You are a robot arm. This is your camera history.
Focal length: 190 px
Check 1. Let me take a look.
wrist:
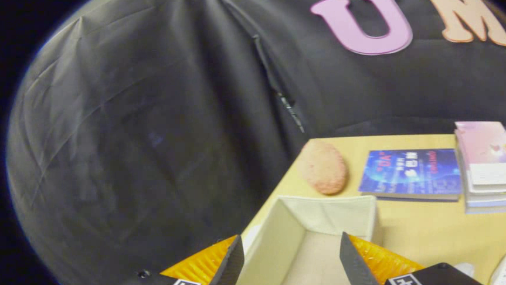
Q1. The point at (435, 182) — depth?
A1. around 27.7 centimeters

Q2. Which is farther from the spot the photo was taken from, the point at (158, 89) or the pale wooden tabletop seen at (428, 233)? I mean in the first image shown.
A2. the point at (158, 89)

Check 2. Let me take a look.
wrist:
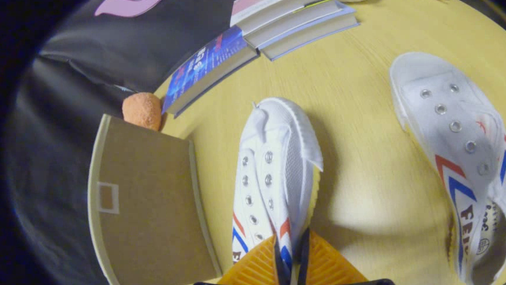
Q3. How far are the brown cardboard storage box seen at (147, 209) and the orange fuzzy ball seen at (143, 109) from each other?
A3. around 36.3 centimeters

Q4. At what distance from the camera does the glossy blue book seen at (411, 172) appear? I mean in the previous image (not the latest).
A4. around 34.5 centimeters

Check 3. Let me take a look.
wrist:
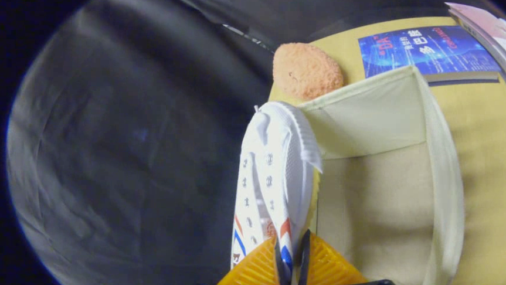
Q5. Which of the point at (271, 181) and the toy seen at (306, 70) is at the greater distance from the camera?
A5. the toy seen at (306, 70)

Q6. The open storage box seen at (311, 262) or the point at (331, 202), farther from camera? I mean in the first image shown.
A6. the open storage box seen at (311, 262)

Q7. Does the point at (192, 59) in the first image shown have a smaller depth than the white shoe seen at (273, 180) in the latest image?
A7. no

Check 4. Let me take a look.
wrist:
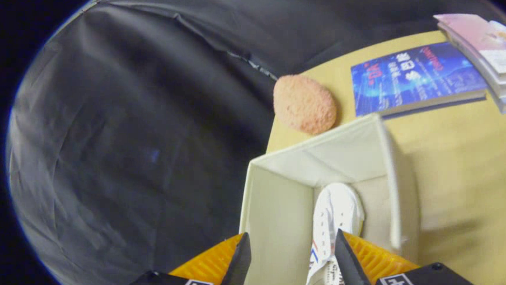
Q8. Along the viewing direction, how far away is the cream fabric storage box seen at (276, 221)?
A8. around 26.1 centimeters

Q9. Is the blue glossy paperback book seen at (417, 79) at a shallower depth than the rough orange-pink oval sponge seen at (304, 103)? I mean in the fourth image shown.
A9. yes

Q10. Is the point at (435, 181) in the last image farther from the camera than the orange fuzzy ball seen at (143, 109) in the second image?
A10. no

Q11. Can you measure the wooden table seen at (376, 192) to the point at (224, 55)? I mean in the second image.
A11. around 36.1 centimeters

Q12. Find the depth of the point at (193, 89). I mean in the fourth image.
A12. around 67.7 centimeters

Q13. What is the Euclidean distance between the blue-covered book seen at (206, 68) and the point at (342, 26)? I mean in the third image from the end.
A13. around 27.0 centimeters

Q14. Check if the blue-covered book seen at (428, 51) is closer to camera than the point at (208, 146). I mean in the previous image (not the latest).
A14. yes

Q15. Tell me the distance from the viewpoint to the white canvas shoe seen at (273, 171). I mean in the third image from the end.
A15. around 13.1 centimeters

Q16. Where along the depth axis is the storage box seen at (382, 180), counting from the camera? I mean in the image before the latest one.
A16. around 23.0 centimeters

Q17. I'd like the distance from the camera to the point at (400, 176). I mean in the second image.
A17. around 14.0 centimeters

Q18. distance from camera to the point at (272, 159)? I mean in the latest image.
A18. around 25.2 centimeters

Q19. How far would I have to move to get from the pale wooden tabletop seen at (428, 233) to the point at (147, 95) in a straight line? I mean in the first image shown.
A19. around 87.8 centimeters

